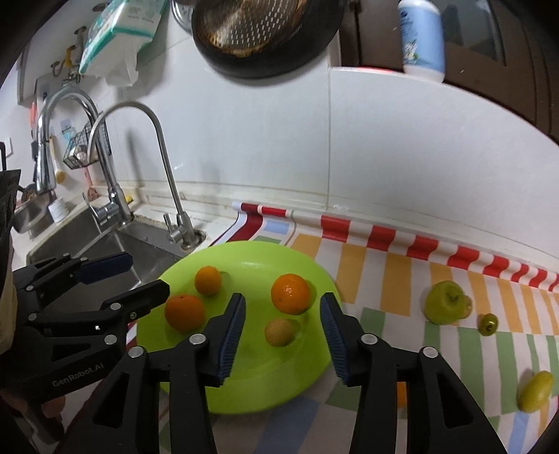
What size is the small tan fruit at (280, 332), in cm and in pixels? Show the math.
Actual span ≈ 2.8 cm
Opposite edges: (264, 332), (296, 332)
Span in pixels = 296 - 264 = 32 px
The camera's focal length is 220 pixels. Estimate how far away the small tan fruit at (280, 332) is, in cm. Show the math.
Depth = focal length × actual span / span in pixels = 220 × 2.8 / 32 = 19.2 cm
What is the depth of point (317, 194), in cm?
31.6
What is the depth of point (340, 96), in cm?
21.9
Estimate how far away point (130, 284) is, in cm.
28.6
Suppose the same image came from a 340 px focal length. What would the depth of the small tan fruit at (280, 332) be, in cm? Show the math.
Depth = focal length × actual span / span in pixels = 340 × 2.8 / 32 = 29.7 cm
